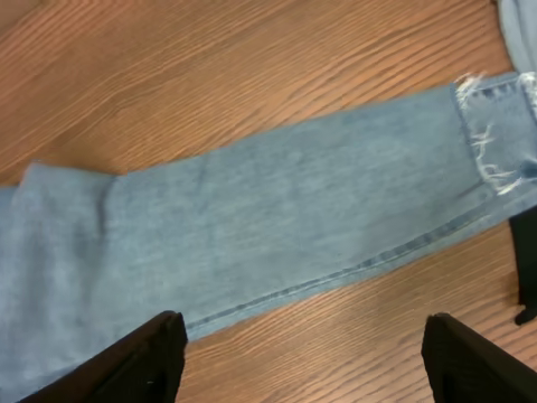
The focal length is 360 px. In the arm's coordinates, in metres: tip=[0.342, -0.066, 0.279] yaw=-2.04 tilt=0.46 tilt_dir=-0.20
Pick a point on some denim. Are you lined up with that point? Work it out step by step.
Denim: at (213, 235)
Where the gripper would land: (341, 236)
Offset right in the image: about -0.142 m
Offset up in the image: about -0.003 m
Image right, in the arm's axes = (cos(yaw), sin(yaw)) = (cos(-2.04), sin(-2.04)) = (-0.452, -0.892)
Image up, in the arm's axes = (-sin(yaw), cos(yaw)) = (0.892, -0.452)
Move = offset right * image right + offset up * image up = -0.142 * (-0.452, -0.892) + (-0.003) * (0.892, -0.452) = (0.062, 0.128) m
Target = tip + move = (0.342, -0.066) + (0.062, 0.128) = (0.404, 0.062) m
Distance to move = sqrt(0.062^2 + 0.128^2) = 0.142 m
Lined up (within 0.02 m)? 0.142 >= 0.02, so no
